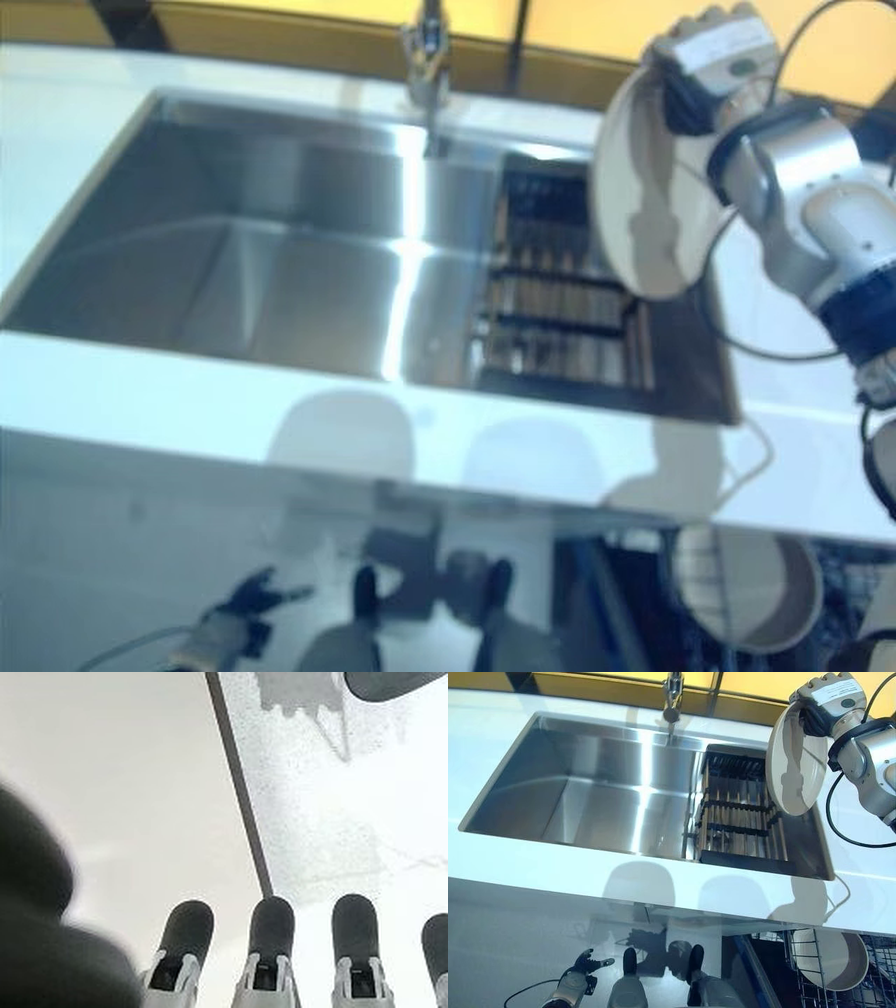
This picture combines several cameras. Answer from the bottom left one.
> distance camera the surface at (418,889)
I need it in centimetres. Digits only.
50.8
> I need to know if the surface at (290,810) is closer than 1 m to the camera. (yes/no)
yes
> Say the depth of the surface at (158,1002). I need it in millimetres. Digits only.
97
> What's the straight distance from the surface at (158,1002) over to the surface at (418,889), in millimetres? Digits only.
464
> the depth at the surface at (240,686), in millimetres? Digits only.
521
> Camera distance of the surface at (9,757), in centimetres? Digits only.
24.0
